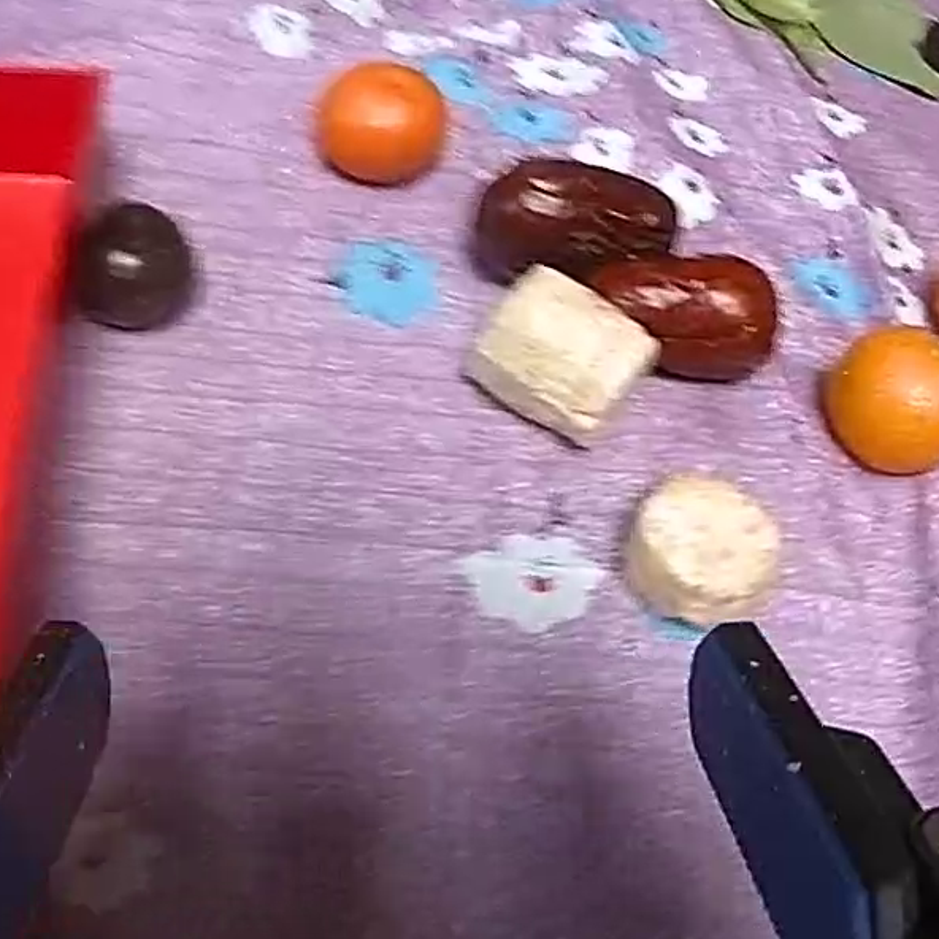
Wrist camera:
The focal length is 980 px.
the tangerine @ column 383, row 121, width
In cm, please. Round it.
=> Approx. 3 centimeters.
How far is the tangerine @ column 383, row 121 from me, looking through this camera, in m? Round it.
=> Approx. 0.24 meters.
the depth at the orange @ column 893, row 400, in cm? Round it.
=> Approx. 20 centimeters.
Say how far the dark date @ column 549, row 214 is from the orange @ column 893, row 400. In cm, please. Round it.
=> Approx. 9 centimeters.
